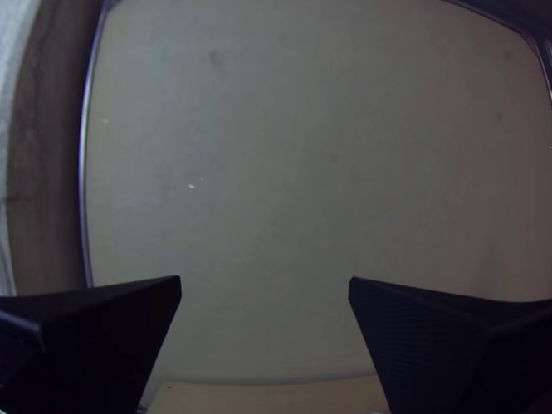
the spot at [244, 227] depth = 60.1 cm
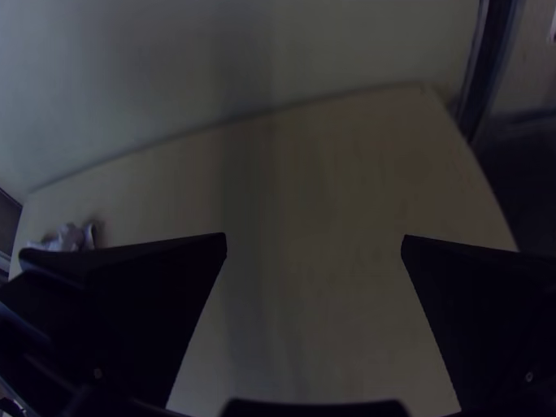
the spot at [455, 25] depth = 33.8 cm
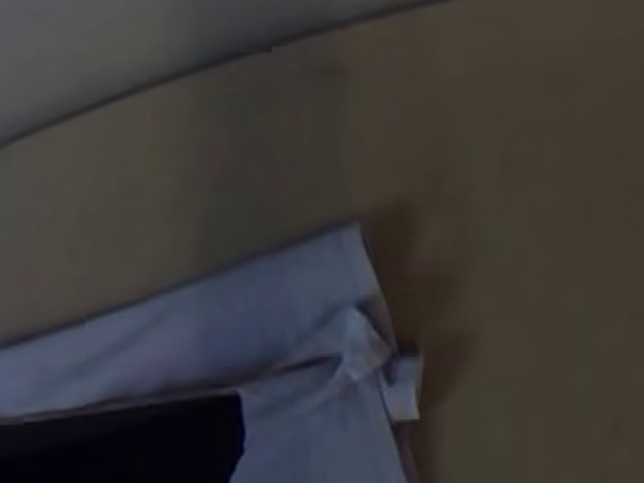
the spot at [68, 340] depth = 41.0 cm
